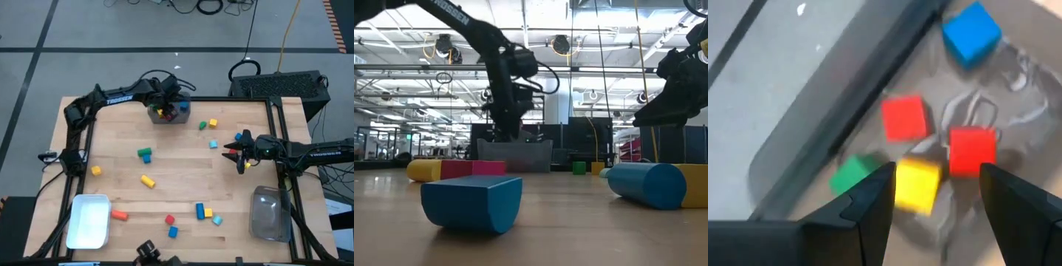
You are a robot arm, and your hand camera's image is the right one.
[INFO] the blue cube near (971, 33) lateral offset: right 0.03 m
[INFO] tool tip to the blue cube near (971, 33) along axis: 0.08 m
